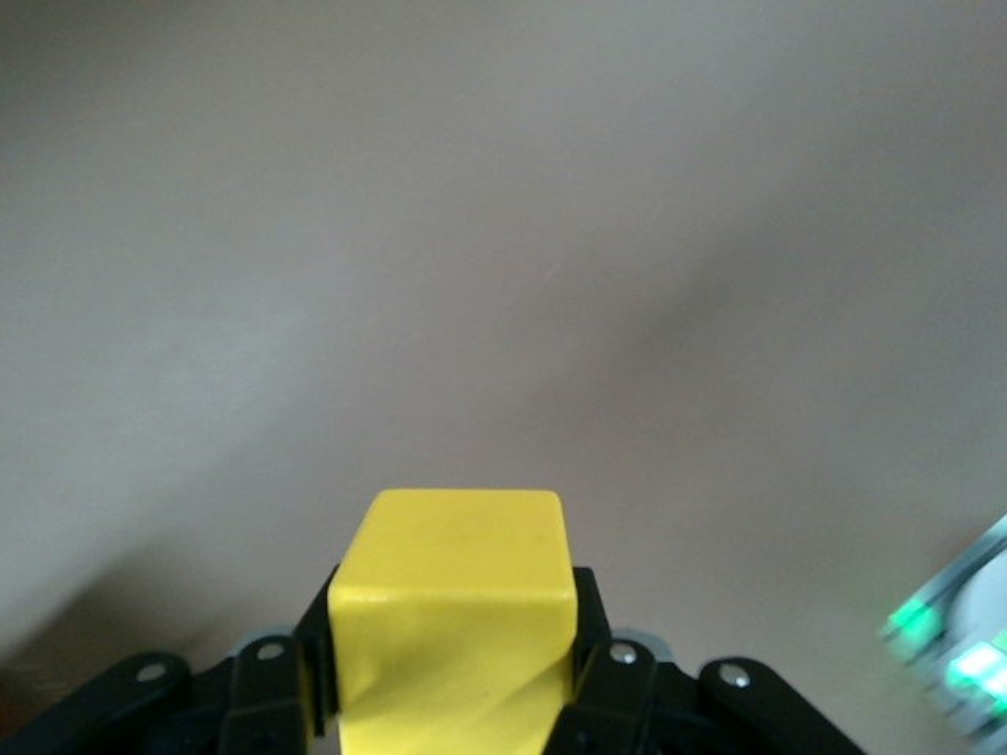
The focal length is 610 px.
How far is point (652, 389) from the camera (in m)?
0.53
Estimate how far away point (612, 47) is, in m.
0.48
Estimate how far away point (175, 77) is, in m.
0.45
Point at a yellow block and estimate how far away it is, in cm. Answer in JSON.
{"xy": [452, 593], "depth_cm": 12.2}
